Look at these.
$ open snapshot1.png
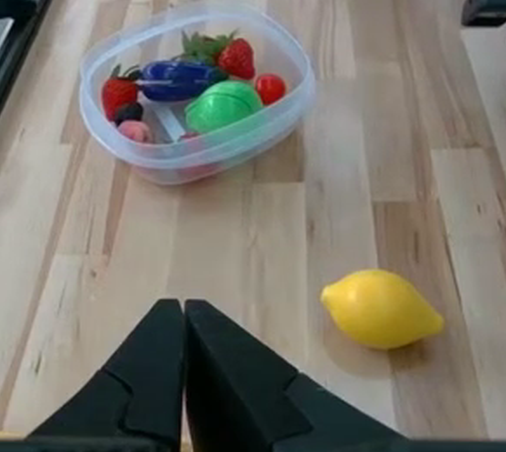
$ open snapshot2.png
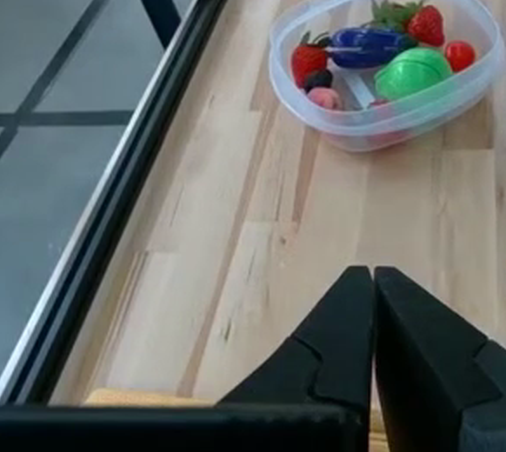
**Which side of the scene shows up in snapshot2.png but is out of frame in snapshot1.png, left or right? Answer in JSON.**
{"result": "left"}

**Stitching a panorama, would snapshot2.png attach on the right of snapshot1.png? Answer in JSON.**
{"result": "no"}

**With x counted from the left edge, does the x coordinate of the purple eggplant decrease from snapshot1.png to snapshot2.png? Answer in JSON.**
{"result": "no"}

